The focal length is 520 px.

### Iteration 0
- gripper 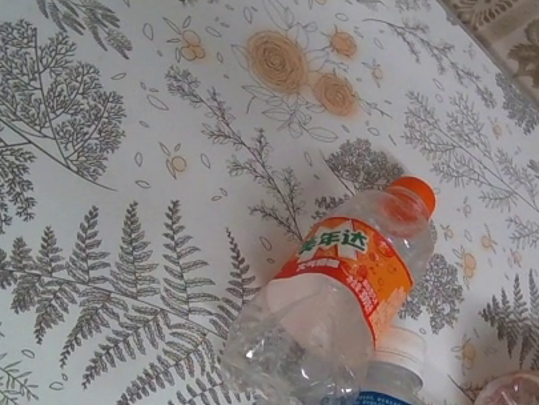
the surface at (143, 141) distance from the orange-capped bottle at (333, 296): 11.8 centimetres.
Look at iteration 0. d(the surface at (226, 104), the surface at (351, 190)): 8.8 centimetres.

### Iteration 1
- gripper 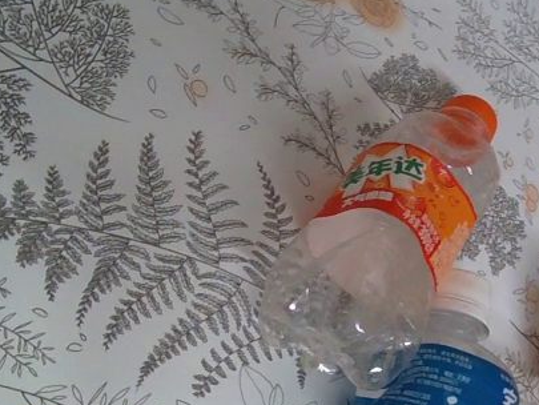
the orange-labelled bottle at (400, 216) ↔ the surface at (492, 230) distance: 12.6 centimetres.
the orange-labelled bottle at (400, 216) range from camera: 18.1 centimetres.

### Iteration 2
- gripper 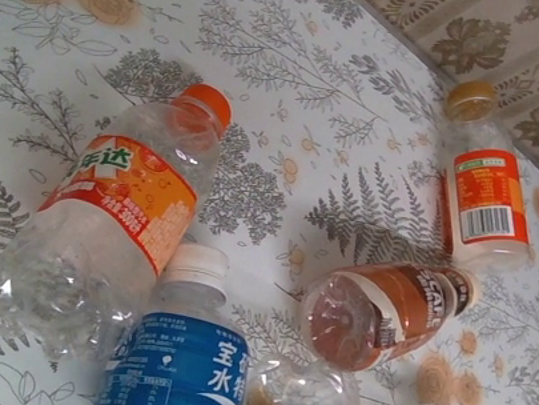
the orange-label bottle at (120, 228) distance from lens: 20.9 centimetres.
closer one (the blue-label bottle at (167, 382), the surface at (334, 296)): The blue-label bottle at (167, 382).
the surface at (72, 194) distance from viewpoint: 21.0 centimetres.
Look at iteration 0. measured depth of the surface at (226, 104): 28.3 centimetres.
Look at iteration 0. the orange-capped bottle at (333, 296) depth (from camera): 20.7 centimetres.

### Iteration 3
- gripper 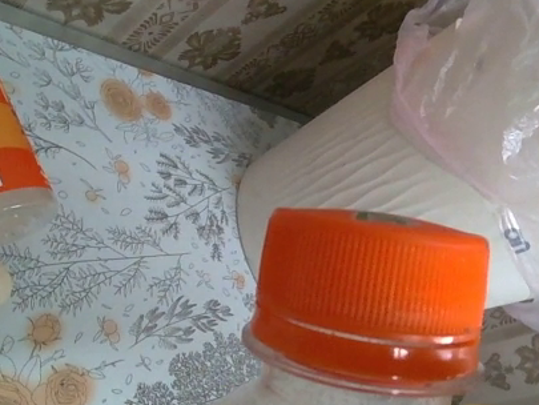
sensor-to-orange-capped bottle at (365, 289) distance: 7.0 centimetres.

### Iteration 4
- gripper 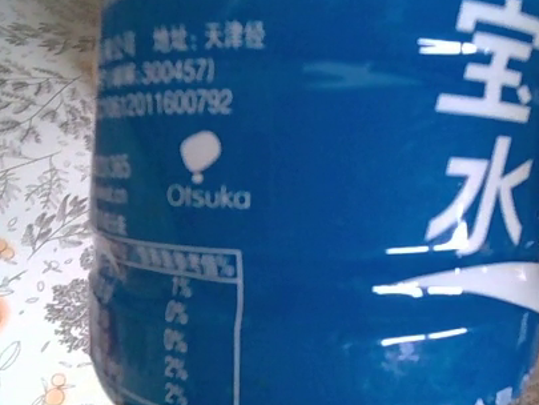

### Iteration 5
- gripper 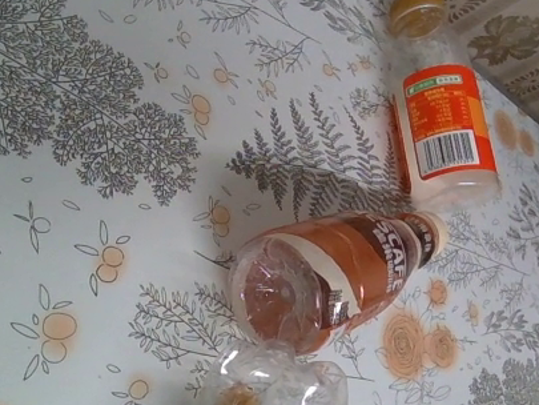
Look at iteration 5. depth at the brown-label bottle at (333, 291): 21.5 centimetres.
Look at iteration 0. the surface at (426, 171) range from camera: 34.4 centimetres.
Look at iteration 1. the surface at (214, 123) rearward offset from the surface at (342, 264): 5.4 centimetres.
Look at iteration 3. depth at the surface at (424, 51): 38.3 centimetres.
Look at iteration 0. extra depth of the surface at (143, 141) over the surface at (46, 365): 4.9 centimetres.
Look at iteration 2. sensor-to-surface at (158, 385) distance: 20.0 centimetres.
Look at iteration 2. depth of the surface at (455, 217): 39.6 centimetres.
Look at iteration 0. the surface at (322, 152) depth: 30.5 centimetres.
